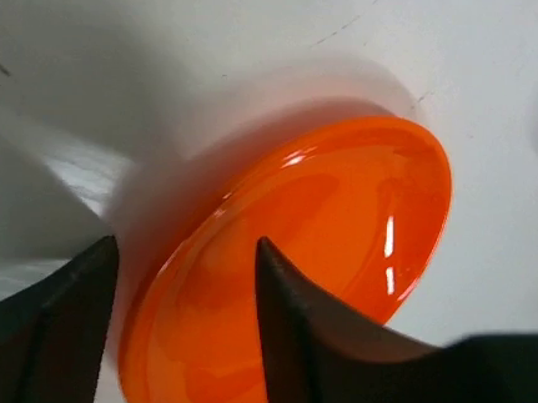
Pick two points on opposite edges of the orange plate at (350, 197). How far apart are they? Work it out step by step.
Physical span ~ 14.4 cm
Edge pixels: (123, 392), (442, 148)
Span in pixels = sqrt((442 - 123)**2 + (392 - 148)**2) = 402 px
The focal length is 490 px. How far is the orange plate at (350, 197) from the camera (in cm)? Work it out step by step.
Distance from the camera = focal length * physical span / span in pixels = 490 * 14.4 / 402 = 17.6 cm
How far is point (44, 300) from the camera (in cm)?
9.2
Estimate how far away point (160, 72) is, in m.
0.126
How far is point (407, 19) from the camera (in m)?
0.159
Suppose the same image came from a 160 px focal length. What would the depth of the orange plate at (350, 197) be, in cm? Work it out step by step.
Distance from the camera = focal length * physical span / span in pixels = 160 * 14.4 / 402 = 5.7 cm
